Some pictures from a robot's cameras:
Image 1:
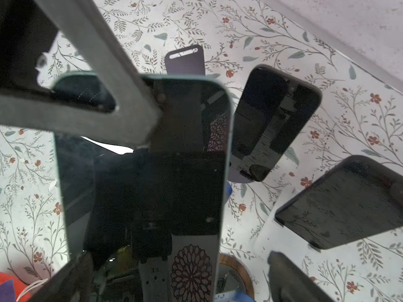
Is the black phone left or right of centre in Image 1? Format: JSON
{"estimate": "right"}
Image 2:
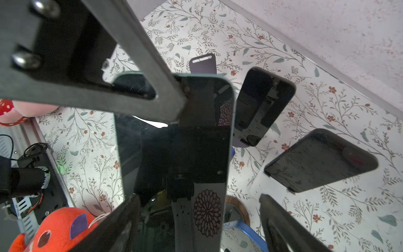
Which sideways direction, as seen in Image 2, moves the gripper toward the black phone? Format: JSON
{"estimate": "right"}
